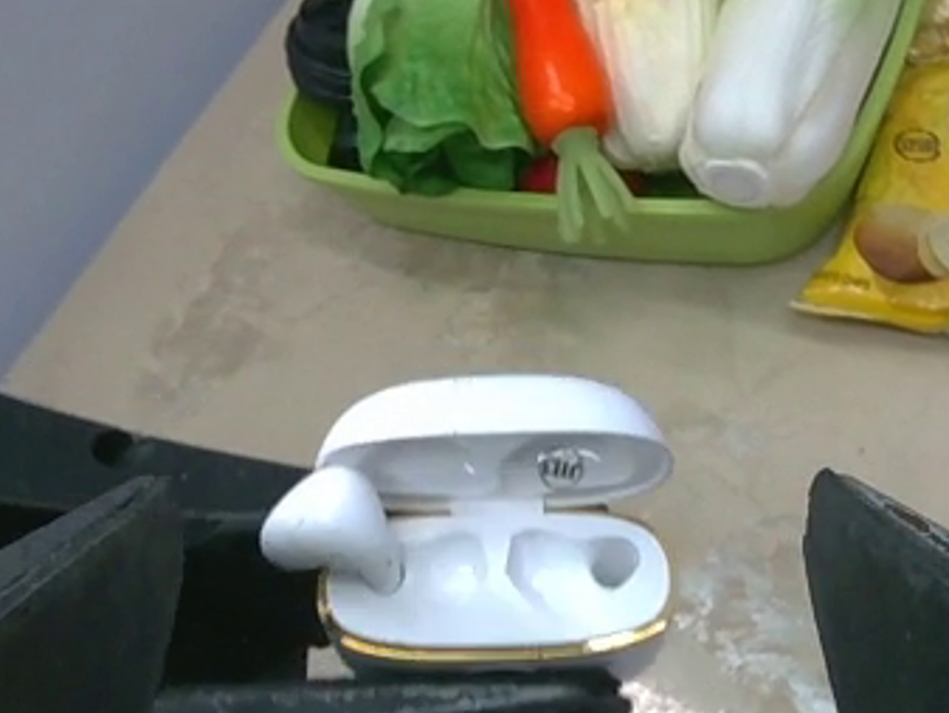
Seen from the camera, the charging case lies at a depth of 16.6 cm.
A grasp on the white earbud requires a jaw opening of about 1.7 cm.
